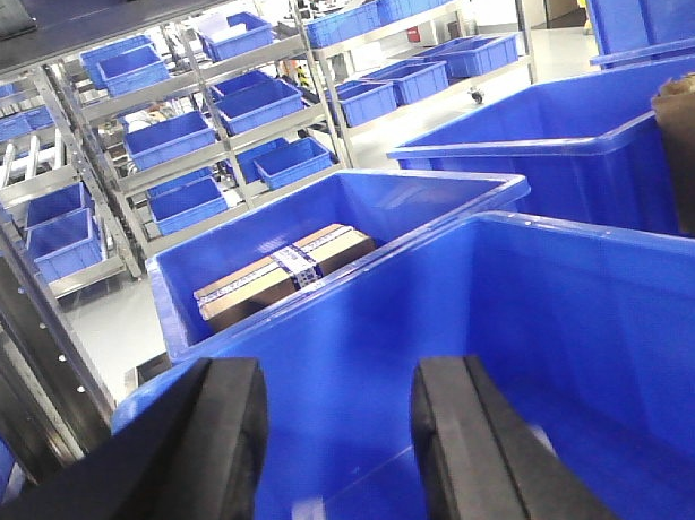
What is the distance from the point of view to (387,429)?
1.565 ft

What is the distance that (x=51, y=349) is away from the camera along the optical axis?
2.113 feet

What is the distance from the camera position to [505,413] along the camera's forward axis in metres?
0.094

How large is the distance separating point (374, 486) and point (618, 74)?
0.749 metres

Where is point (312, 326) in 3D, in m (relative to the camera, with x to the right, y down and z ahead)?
(-0.027, 0.051, 0.436)

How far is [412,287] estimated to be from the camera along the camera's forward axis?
465 mm

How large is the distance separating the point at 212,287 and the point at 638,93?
70.8cm

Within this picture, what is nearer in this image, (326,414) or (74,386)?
(326,414)

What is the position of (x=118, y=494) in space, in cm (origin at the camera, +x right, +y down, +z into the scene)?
(-2.8, 2.9, 7.0)

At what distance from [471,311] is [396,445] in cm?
13.0

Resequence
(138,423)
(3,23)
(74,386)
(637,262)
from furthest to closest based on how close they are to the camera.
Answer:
(74,386) → (3,23) → (637,262) → (138,423)

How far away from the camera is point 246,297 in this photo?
2.454ft

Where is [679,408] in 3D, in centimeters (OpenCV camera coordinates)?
(20.5, 9.2, 36.1)

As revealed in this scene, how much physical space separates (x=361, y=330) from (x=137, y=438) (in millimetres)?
372

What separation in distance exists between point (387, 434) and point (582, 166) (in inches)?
13.31

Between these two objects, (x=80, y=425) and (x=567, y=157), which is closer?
(x=567, y=157)

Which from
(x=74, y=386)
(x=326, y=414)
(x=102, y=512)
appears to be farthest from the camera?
(x=74, y=386)

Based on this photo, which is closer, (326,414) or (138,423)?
(138,423)

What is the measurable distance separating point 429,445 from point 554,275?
0.349 meters

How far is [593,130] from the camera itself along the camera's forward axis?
0.961 m

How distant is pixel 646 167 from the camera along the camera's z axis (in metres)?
0.581

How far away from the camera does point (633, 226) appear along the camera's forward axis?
1.964 ft

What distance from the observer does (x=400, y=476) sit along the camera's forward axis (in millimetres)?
462
